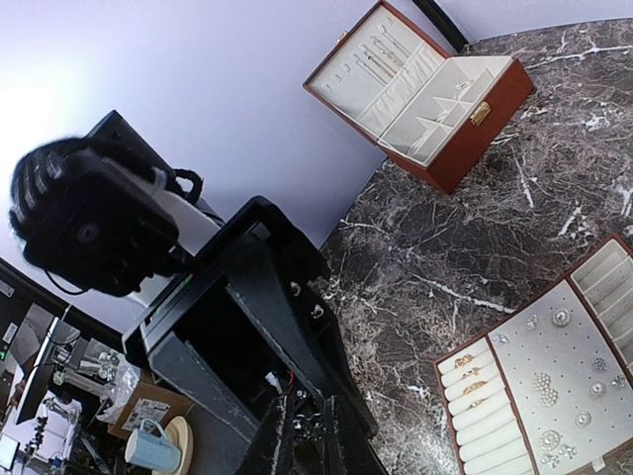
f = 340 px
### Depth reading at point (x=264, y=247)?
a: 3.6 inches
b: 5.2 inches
b

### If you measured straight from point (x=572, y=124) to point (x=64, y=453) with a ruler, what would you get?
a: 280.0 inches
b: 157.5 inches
b

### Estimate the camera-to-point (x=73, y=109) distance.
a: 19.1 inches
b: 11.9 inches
a

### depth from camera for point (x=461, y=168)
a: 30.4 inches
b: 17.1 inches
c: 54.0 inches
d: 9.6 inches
b

